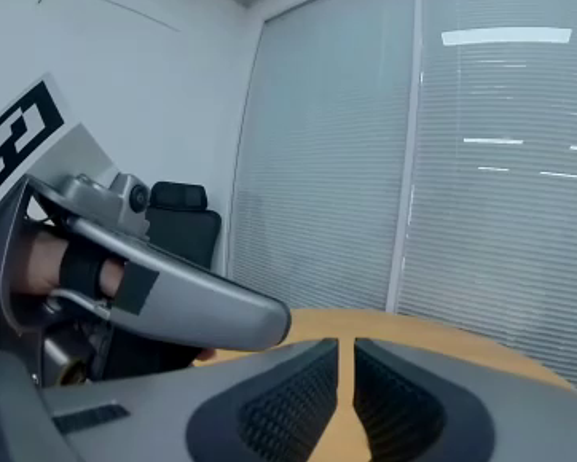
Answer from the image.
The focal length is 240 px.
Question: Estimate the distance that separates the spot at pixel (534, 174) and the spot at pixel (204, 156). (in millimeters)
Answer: Roughly 1768 millimeters.

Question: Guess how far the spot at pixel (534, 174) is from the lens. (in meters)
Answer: That's 0.508 meters.

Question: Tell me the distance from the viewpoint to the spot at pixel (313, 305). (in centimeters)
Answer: It's roughly 115.8 centimeters from the lens.

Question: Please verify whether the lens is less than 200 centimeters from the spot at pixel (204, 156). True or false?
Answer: true

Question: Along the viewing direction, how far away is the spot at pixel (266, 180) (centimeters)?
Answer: 133.8 centimeters from the camera.

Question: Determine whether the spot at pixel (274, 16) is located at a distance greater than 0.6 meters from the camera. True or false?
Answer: true

